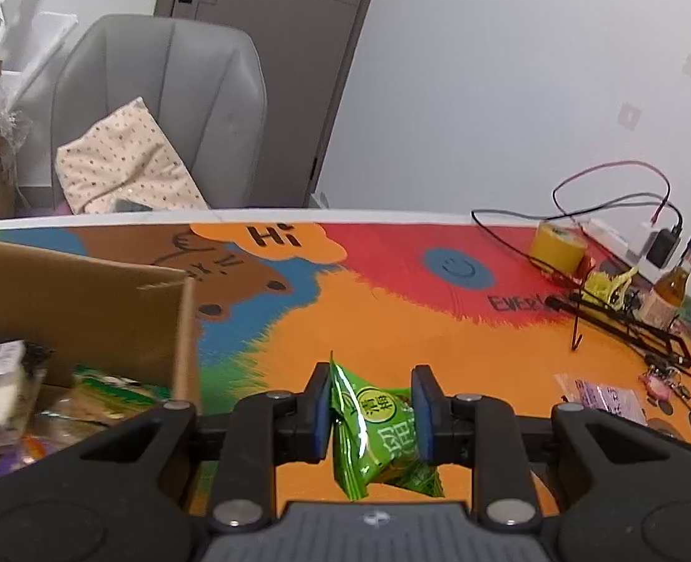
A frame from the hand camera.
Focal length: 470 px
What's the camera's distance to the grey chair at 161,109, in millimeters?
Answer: 917 millimetres
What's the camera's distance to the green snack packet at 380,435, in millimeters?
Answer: 127 millimetres
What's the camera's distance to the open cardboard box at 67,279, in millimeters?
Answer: 215 millimetres
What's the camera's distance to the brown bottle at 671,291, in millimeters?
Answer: 518 millimetres
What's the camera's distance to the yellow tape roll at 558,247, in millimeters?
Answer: 595 millimetres
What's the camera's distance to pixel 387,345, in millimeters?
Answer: 391 millimetres
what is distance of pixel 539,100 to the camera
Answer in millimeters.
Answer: 1065 millimetres
